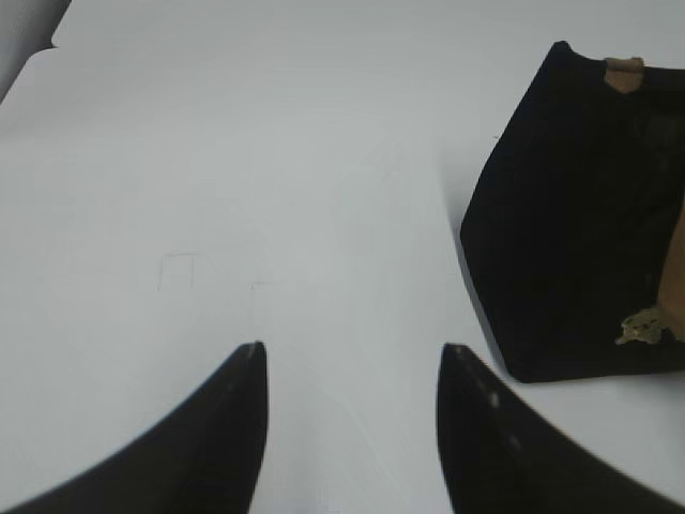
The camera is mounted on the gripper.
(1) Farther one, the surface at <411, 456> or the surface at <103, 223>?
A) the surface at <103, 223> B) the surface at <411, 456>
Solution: A
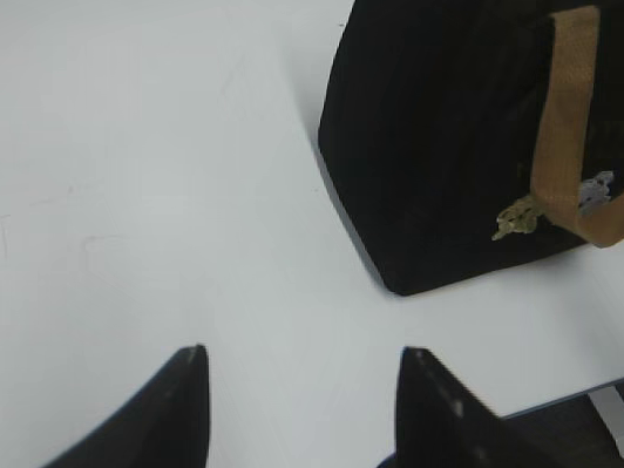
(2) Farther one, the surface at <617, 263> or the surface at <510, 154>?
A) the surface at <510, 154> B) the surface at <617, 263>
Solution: B
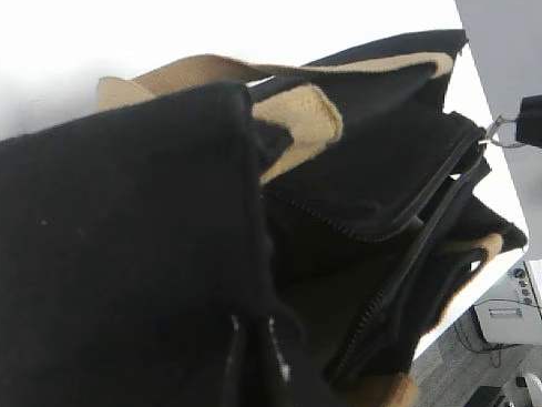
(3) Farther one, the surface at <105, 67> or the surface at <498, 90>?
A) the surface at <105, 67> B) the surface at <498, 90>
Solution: B
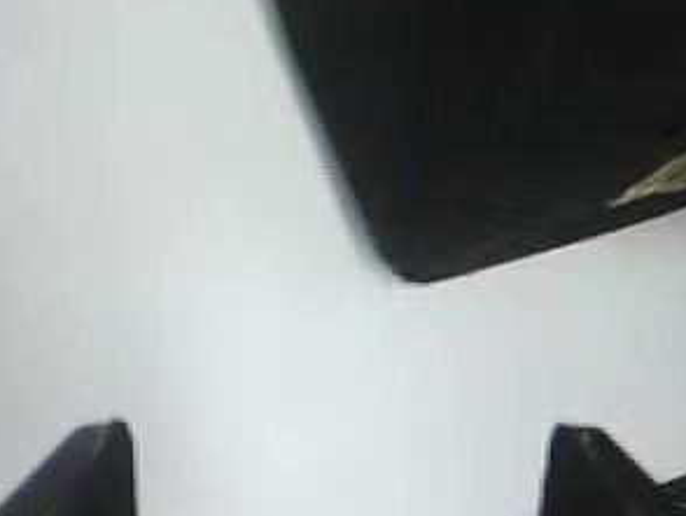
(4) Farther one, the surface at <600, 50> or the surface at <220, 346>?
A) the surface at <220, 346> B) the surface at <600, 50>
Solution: A
